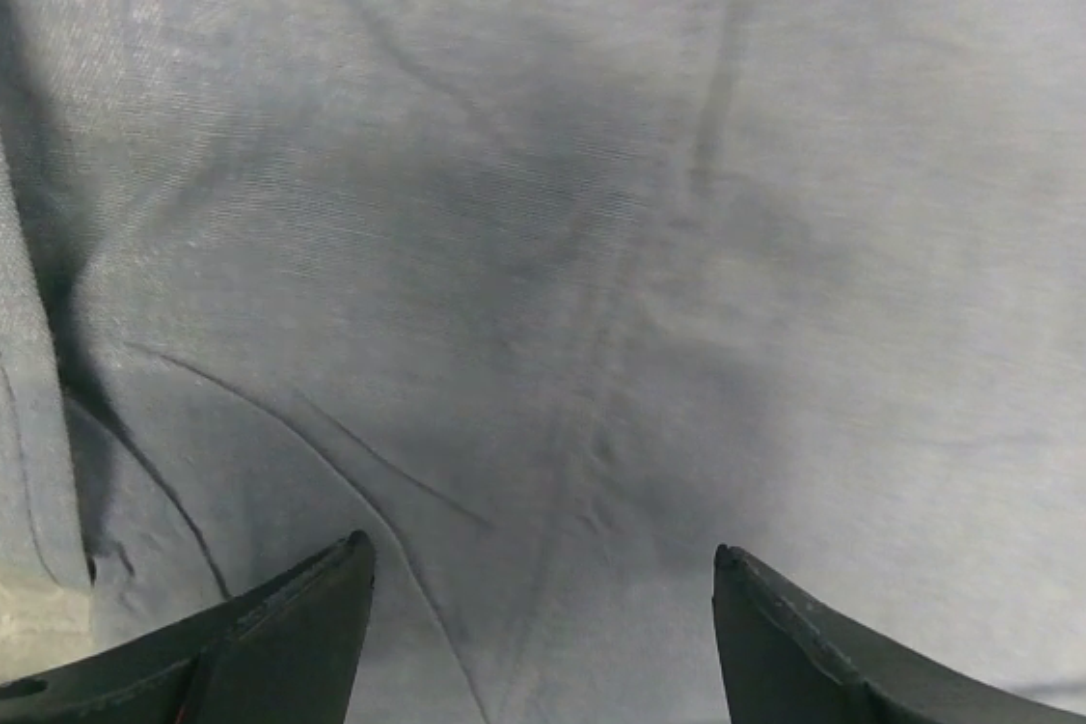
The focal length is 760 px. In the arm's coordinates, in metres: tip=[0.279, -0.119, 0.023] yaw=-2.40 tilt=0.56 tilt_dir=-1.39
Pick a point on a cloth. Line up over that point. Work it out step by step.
Cloth: at (554, 294)
Going straight down, the gripper lands at: (522, 526)
Gap right in the image ≈ 0.006 m
Gap up in the image ≈ 0.048 m
Image right, in the arm's axes = (cos(yaw), sin(yaw)) = (cos(-2.40), sin(-2.40)) = (-0.737, -0.675)
Image up, in the arm's axes = (-sin(yaw), cos(yaw)) = (0.675, -0.737)
Move = gap right × image right + gap up × image up = 0.006 × (-0.737, -0.675) + 0.048 × (0.675, -0.737) = (0.028, -0.039) m
Target = tip + move = (0.279, -0.119) + (0.028, -0.039) = (0.307, -0.158) m
Distance to move = √(0.028² + (-0.039)²) = 0.048 m
Lined up already (within 0.02 m)? 0.048 ≥ 0.02, so no
